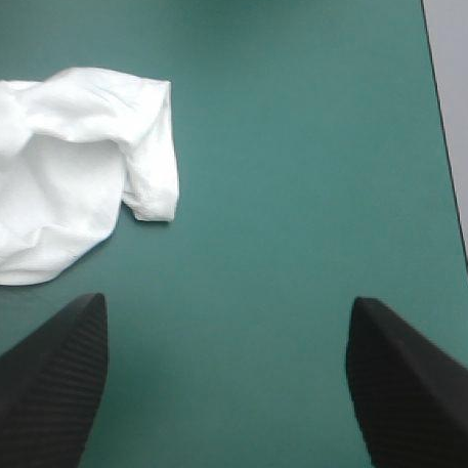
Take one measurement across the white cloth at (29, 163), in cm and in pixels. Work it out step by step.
Physical size ~ 12.6 cm
Endpoints: (19, 81), (44, 279)
Size in the image = sqrt((44 - 19)**2 + (279 - 81)**2) = 200 px
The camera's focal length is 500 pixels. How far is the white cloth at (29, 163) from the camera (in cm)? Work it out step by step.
Distance from the camera = focal length * physical size / size in the image = 500 * 12.6 / 200 = 31.5 cm
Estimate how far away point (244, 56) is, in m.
0.396
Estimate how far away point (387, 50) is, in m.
0.429
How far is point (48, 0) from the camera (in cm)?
37.2
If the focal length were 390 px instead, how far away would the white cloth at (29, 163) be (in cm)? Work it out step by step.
Distance from the camera = focal length * physical size / size in the image = 390 * 12.6 / 200 = 24.6 cm
